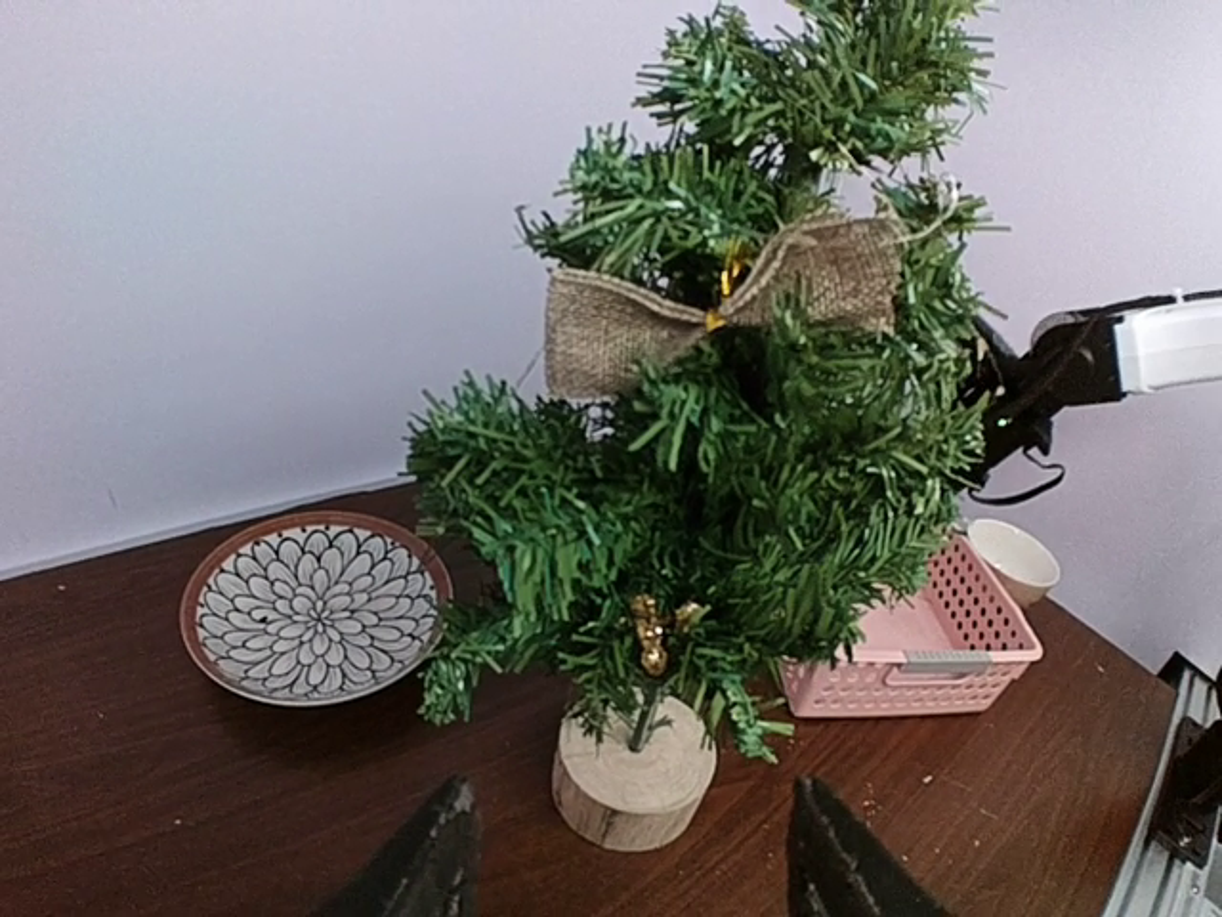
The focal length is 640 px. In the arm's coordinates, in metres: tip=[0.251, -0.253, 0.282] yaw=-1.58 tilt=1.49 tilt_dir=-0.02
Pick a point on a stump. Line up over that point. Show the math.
Stump: at (631, 801)
Spot straight below the gripper: below the picture
Gap right in the picture ≈ 0.037 m
Gap up in the picture ≈ 0.141 m
Picture right, in the arm's axes = (cos(yaw), sin(yaw)) = (cos(-1.58), sin(-1.58)) = (-0.009, -1.000)
Picture up, in the arm's axes = (-sin(yaw), cos(yaw)) = (1.000, -0.009)
Move = gap right · picture right + gap up · picture up = 0.037 · (-0.009, -1.000) + 0.141 · (1.000, -0.009) = (0.141, -0.038) m
Goal = tip + move = (0.251, -0.253) + (0.141, -0.038) = (0.392, -0.291) m
Length of the move = √(0.141² + (-0.038)²) = 0.146 m
Lined up to begin with (within 0.02 m)? 0.146 ≥ 0.02, so no
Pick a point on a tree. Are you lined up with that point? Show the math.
Tree: at (711, 516)
Spot straight below the gripper: below the picture
Gap right in the picture ≈ 0.028 m
Gap up in the picture ≈ 0.122 m
Picture right, in the arm's axes = (cos(yaw), sin(yaw)) = (cos(-1.58), sin(-1.58)) = (-0.009, -1.000)
Picture up, in the arm's axes = (-sin(yaw), cos(yaw)) = (1.000, -0.009)
Move = gap right · picture right + gap up · picture up = 0.028 · (-0.009, -1.000) + 0.122 · (1.000, -0.009) = (0.122, -0.029) m
Goal = tip + move = (0.251, -0.253) + (0.122, -0.029) = (0.373, -0.282) m
Length of the move = √(0.122² + (-0.029)²) = 0.125 m
Lined up (within 0.02 m)? 0.125 ≥ 0.02, so no
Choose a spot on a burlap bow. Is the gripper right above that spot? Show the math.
Burlap bow: at (608, 325)
Spot straight below the gripper: below the picture
Gap right in the picture ≈ -0.015 m
Gap up in the picture ≈ 0.131 m
Picture right, in the arm's axes = (cos(yaw), sin(yaw)) = (cos(-1.58), sin(-1.58)) = (-0.009, -1.000)
Picture up, in the arm's axes = (-sin(yaw), cos(yaw)) = (1.000, -0.009)
Move = gap right · picture right + gap up · picture up = -0.015 · (-0.009, -1.000) + 0.131 · (1.000, -0.009) = (0.131, 0.014) m
Goal = tip + move = (0.251, -0.253) + (0.131, 0.014) = (0.382, -0.239) m
Length of the move = √(0.131² + 0.014²) = 0.132 m
Lined up (within 0.02 m)? 0.132 ≥ 0.02, so no
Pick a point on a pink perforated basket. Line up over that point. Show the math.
Pink perforated basket: at (902, 663)
Spot straight below the gripper: below the picture
Gap right in the picture ≈ 0.220 m
Gap up in the picture ≈ 0.238 m
Picture right, in the arm's axes = (cos(yaw), sin(yaw)) = (cos(-1.58), sin(-1.58)) = (-0.009, -1.000)
Picture up, in the arm's axes = (-sin(yaw), cos(yaw)) = (1.000, -0.009)
Move = gap right · picture right + gap up · picture up = 0.220 · (-0.009, -1.000) + 0.238 · (1.000, -0.009) = (0.236, -0.222) m
Goal = tip + move = (0.251, -0.253) + (0.236, -0.222) = (0.487, -0.475) m
Length of the move = √(0.236² + (-0.222)²) = 0.324 m
Lined up to begin with (within 0.02 m)? 0.324 ≥ 0.02, so no
